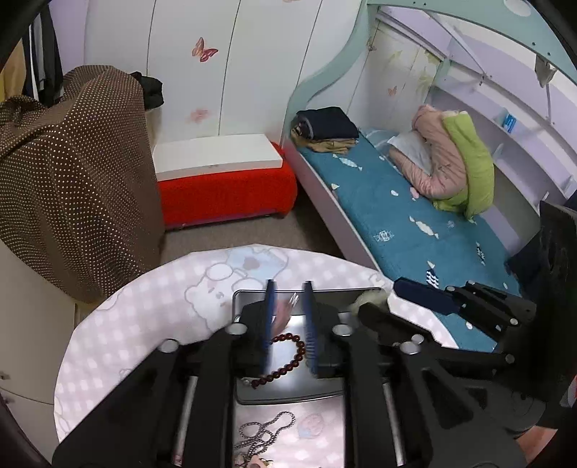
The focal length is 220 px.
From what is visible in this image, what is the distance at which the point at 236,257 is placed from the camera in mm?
272

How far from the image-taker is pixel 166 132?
3.122 ft

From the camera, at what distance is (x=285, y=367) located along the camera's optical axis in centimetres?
19.3

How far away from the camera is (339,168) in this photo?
40.03 inches

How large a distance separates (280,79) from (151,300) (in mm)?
1172

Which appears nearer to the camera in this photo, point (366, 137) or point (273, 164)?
point (273, 164)

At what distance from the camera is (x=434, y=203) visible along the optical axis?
102.9 centimetres

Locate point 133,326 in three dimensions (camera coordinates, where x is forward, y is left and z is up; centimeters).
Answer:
(18.2, 17.0, -10.4)

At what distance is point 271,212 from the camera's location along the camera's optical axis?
124.0cm

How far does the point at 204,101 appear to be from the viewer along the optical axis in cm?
92.4

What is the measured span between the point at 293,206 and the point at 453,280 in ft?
3.289

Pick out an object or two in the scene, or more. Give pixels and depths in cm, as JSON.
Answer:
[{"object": "grey rectangular metal tray", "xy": [252, 392], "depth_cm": 16.9}]

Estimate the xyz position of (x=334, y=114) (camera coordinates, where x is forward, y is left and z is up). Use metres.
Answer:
(1.065, -0.247, 0.637)

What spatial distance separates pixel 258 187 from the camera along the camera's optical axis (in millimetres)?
1051

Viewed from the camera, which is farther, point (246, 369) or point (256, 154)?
point (256, 154)

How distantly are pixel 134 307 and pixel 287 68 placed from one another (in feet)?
3.958

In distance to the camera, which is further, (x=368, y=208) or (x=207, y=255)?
(x=368, y=208)

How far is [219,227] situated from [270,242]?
0.958ft
